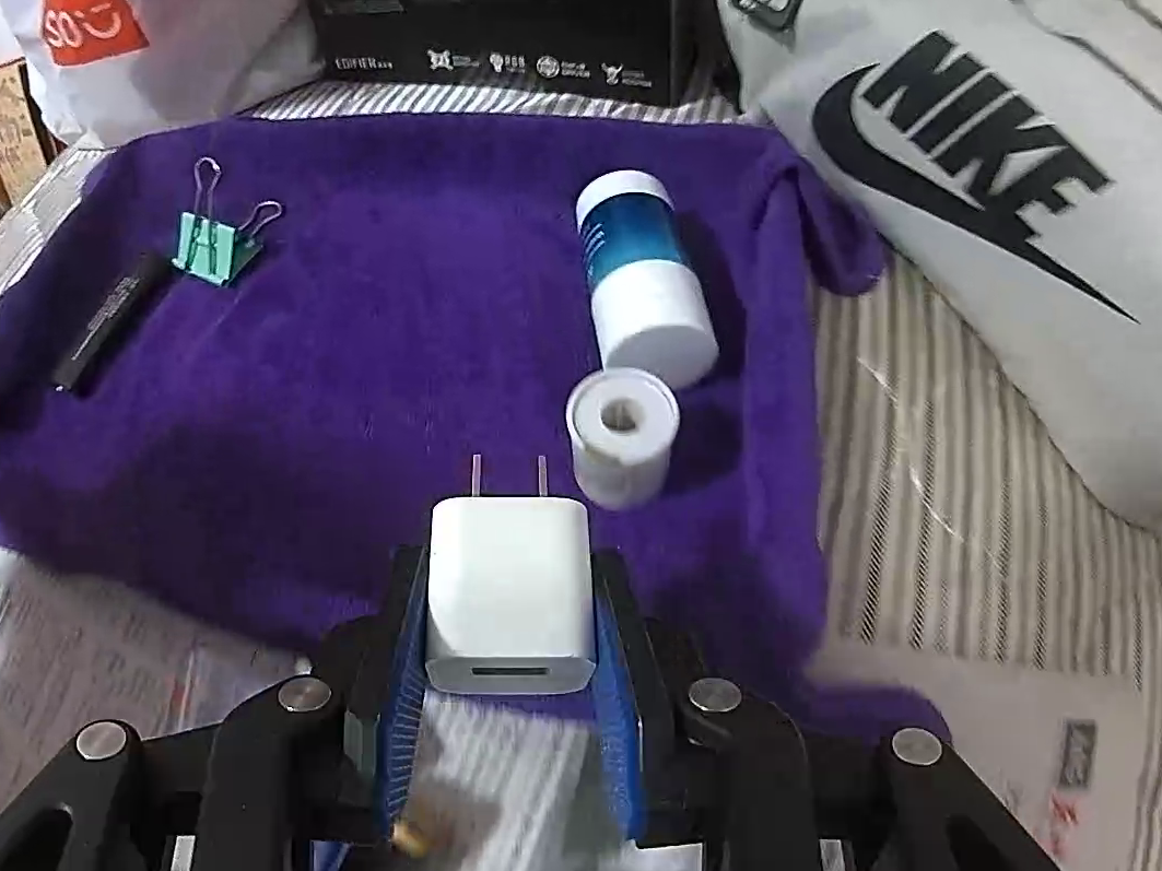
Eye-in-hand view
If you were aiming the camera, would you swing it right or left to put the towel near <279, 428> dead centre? left
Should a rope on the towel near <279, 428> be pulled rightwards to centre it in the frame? yes
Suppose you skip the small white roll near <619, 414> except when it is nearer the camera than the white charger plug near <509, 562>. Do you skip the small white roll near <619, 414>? yes
